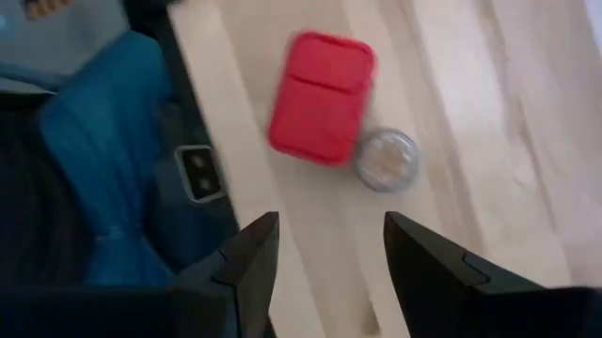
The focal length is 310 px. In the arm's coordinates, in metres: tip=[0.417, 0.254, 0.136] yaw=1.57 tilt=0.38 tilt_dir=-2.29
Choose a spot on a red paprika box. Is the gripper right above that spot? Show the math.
Red paprika box: at (326, 76)
Where the gripper would land: (358, 184)
Gap right in the picture ≈ -0.014 m
Gap up in the picture ≈ 0.060 m
Picture right, in the arm's axes = (cos(yaw), sin(yaw)) = (cos(1.57), sin(1.57)) = (0.001, 1.000)
Picture up, in the arm's axes = (-sin(yaw), cos(yaw)) = (-1.000, 0.001)
Move = gap right × picture right + gap up × picture up = -0.014 × (0.001, 1.000) + 0.060 × (-1.000, 0.001) = (-0.060, -0.014) m
Goal = tip + move = (0.417, 0.254) + (-0.060, -0.014) = (0.357, 0.240) m
Distance to move = √((-0.060)² + (-0.014)²) = 0.062 m
Lined up (within 0.02 m)? 0.062 ≥ 0.02, so no
